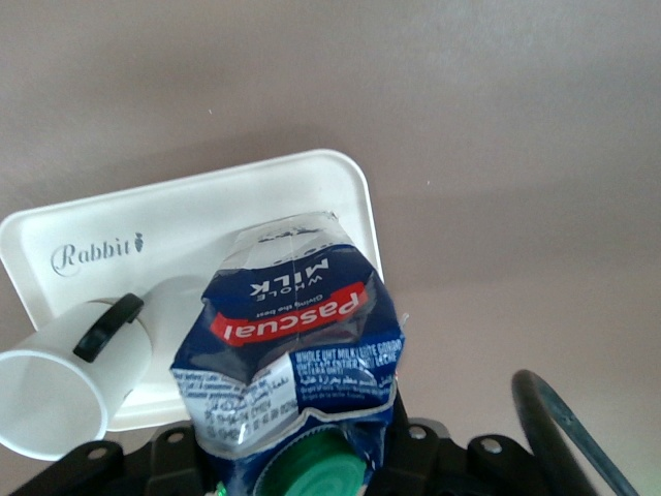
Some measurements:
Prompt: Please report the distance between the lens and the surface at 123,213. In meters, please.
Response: 0.319

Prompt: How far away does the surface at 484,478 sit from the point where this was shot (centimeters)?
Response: 9.8

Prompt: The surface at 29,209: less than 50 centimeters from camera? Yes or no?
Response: yes

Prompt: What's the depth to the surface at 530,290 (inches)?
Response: 13.5

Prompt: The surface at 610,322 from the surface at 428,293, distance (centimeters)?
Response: 16.7

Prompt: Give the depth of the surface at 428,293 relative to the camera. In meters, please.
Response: 0.344

